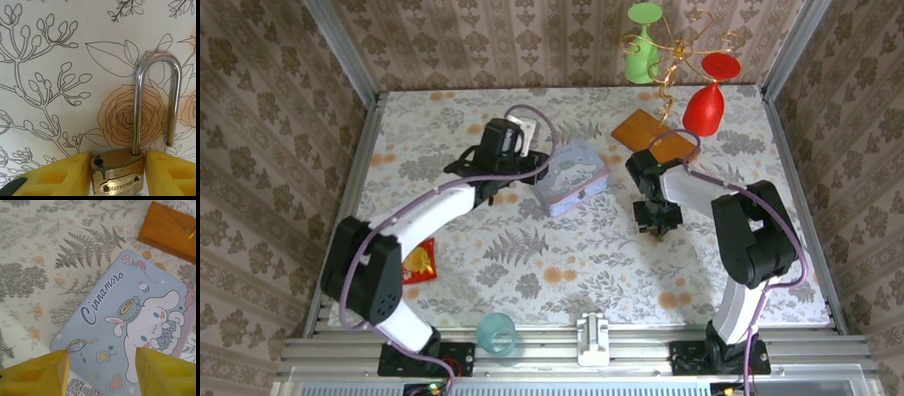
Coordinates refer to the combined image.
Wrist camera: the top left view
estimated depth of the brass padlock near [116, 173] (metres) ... 0.08
